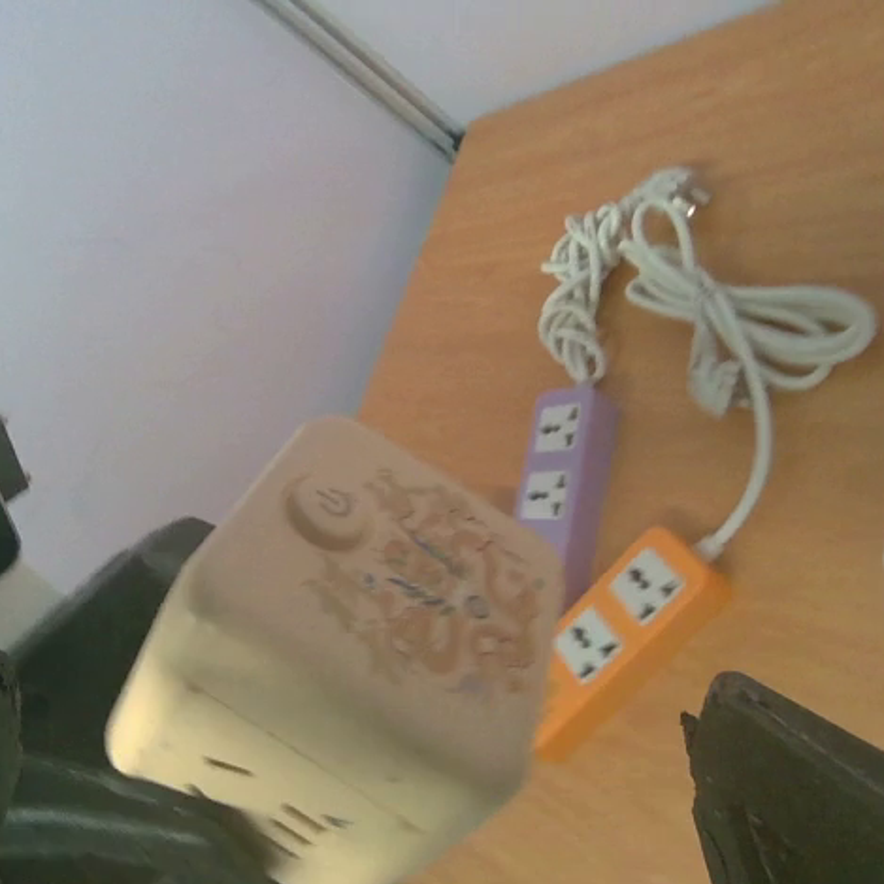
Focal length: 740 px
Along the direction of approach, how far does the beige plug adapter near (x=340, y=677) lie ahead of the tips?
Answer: 0.006 meters
